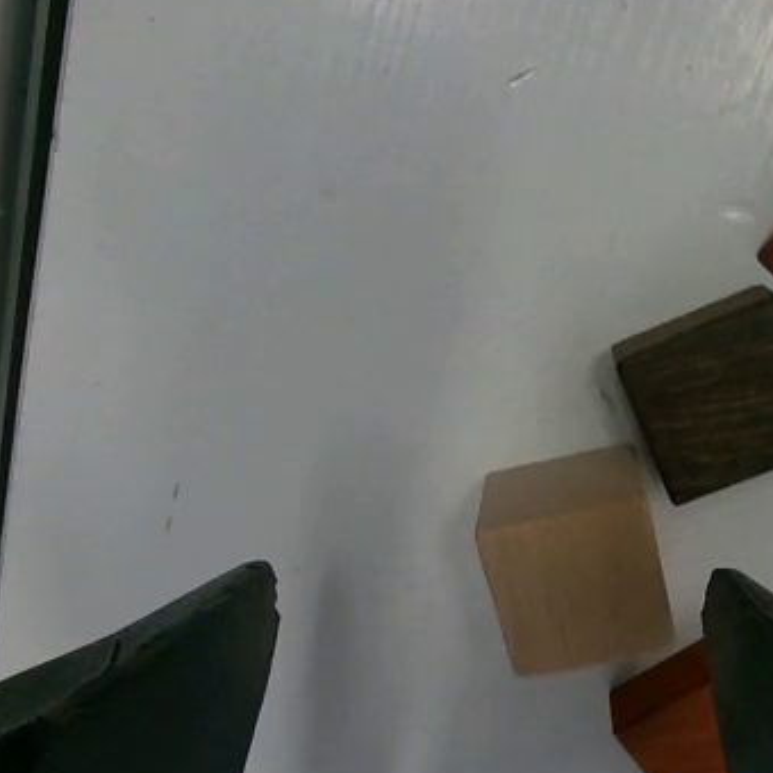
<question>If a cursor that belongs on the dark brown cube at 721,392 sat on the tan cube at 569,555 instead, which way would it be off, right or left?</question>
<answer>left</answer>
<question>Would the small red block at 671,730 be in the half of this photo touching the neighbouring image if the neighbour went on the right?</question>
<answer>yes</answer>
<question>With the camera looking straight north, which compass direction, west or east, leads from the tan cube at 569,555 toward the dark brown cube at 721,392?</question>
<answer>east</answer>
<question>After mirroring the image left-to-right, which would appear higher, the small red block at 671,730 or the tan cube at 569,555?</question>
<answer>the tan cube</answer>
